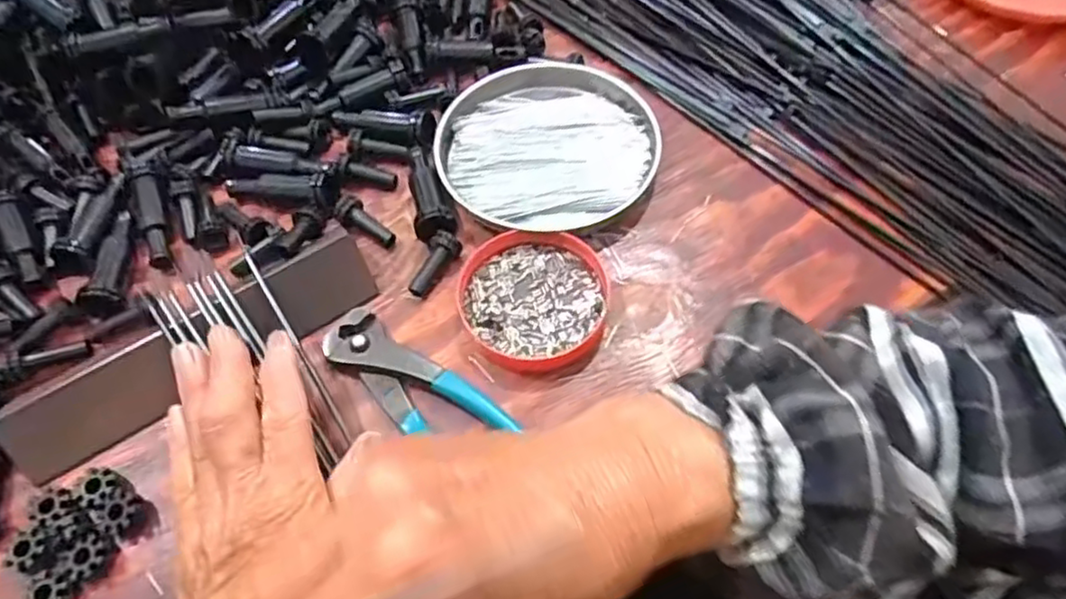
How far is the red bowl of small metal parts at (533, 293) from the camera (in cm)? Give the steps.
Edge pixels: (455, 297), (610, 297)
Real size ≈ 8.3 cm
Size in the image = 610 - 455 = 155 px
Focal length ≈ 670 px
Depth = focal length * real size / size in the image = 670 * 8.3 / 155 = 35.9 cm
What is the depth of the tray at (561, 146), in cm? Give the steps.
Edge pixels: (432, 144), (663, 144)
Real size ≈ 14.3 cm
Size in the image = 663 - 432 = 231 px
Depth = focal length * real size / size in the image = 670 * 14.3 / 231 = 41.5 cm
